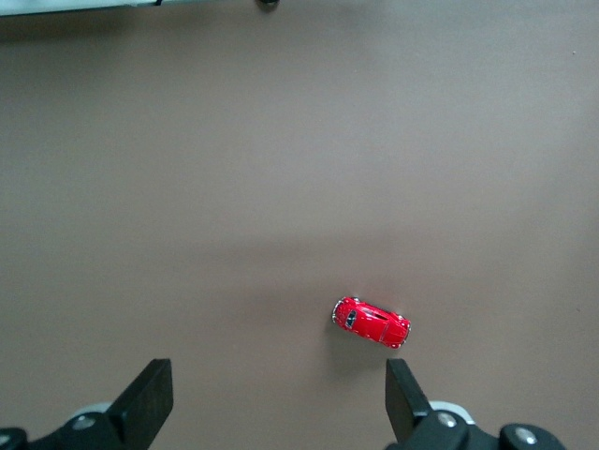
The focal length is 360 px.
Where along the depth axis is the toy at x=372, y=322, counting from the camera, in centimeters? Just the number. 50.0
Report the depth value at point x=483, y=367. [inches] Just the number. 21.0
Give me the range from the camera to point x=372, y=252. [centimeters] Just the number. 52.0
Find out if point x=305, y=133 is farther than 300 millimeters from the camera yes
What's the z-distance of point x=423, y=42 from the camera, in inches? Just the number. 19.2
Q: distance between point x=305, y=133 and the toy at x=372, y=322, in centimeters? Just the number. 27.6
